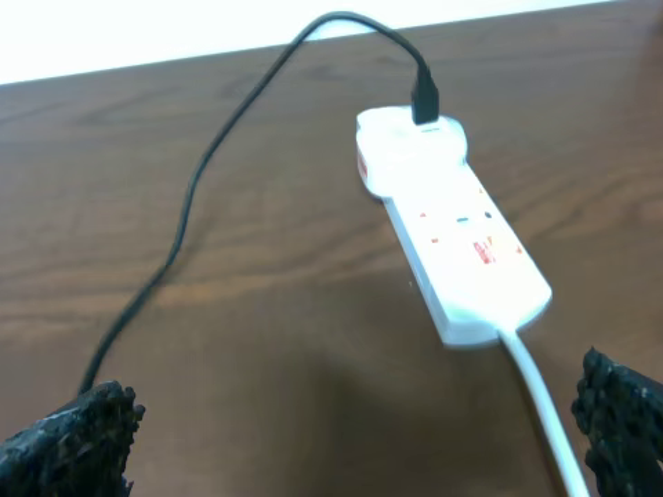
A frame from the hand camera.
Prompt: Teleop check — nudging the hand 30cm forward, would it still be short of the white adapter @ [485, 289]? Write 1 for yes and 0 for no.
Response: 0

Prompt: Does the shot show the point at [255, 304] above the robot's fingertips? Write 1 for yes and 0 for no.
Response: 1

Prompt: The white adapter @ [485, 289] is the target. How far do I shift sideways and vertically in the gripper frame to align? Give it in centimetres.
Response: right by 7.8 and down by 5.0

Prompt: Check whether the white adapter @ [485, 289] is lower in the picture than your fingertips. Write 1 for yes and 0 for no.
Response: 0

